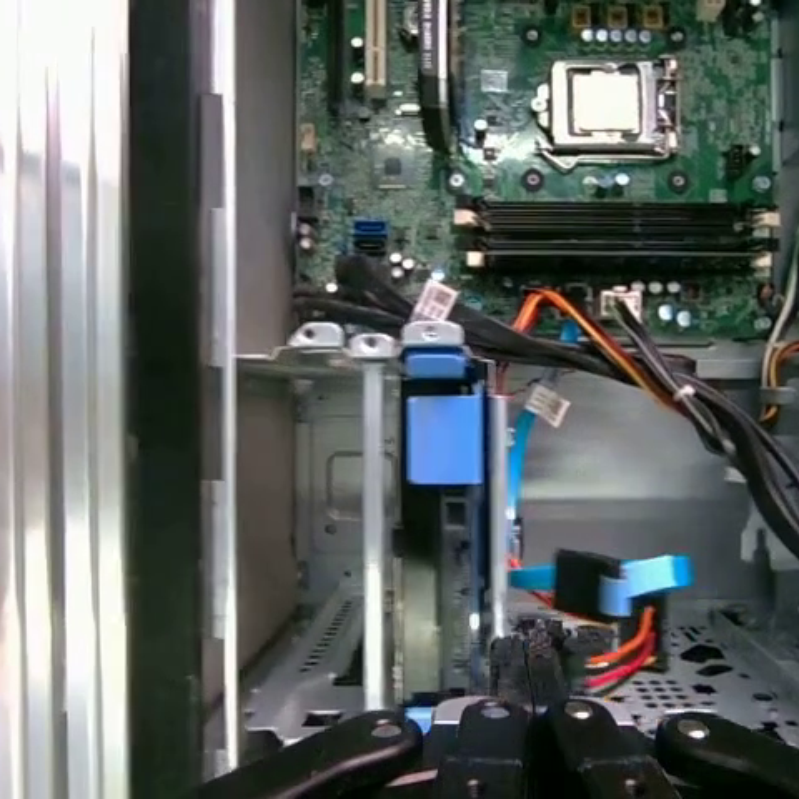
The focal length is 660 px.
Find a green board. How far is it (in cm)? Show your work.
Pixel: (368, 162)
Edges: (298, 159), (771, 159)
Apparent span = 771 - 298 = 473 px
Real span ≈ 24.3 cm
Depth = focal length * real span / apparent span = 660 * 24.3 / 473 = 33.9 cm
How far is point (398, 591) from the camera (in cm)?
20.0
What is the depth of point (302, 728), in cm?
19.8
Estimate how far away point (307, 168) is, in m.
0.333
